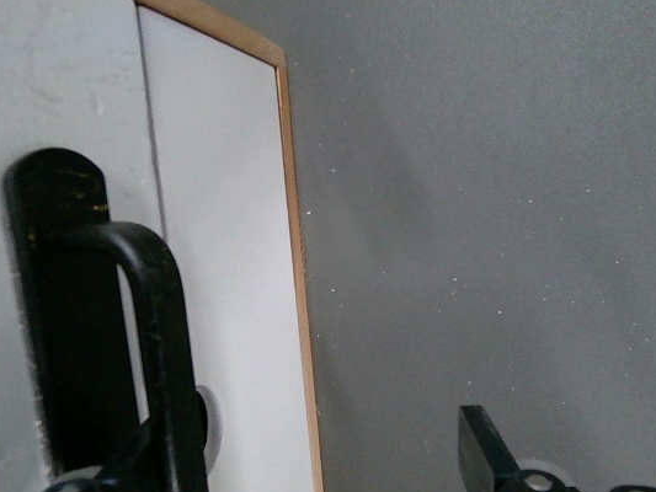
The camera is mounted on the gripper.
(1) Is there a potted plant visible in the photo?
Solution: No, there is no potted plant visible.
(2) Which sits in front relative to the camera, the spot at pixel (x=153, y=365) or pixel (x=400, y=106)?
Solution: the spot at pixel (x=153, y=365)
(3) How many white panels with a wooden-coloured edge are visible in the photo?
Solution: One panel
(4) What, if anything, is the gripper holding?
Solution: Nothing visible
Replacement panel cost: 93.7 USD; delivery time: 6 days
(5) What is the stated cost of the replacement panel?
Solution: 93.7 USD
